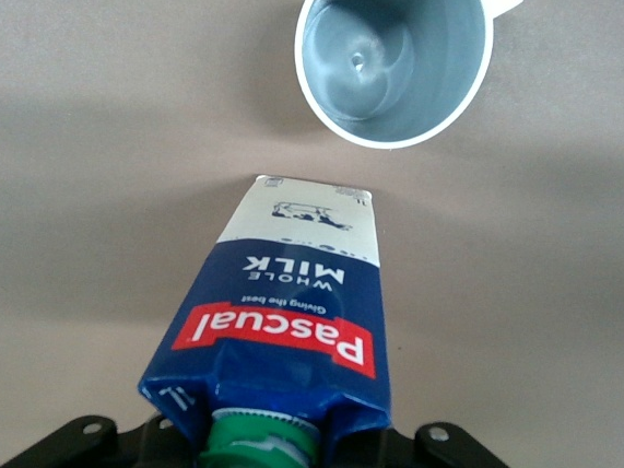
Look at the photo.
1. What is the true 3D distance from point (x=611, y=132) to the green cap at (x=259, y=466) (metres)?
0.312 m
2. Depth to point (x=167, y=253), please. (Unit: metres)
0.295 m
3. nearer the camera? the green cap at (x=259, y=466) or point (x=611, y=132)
The green cap at (x=259, y=466)
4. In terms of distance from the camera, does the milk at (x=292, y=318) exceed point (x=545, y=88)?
No
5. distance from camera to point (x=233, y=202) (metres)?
0.286 m
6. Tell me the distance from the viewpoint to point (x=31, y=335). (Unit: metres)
0.308 m
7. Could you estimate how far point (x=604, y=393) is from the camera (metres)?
0.360 m
